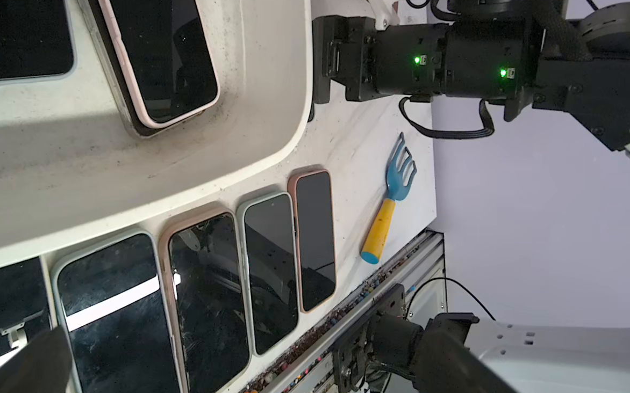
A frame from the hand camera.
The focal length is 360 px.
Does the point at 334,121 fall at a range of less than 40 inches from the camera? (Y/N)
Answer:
Y.
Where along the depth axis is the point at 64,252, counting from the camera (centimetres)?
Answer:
About 22.3 centimetres.
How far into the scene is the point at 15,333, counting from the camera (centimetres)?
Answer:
About 20.2 centimetres.
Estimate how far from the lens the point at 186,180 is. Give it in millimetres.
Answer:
About 228 millimetres.
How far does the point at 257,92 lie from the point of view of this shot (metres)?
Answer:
About 0.327 metres.
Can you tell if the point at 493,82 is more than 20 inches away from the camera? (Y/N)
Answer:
N.
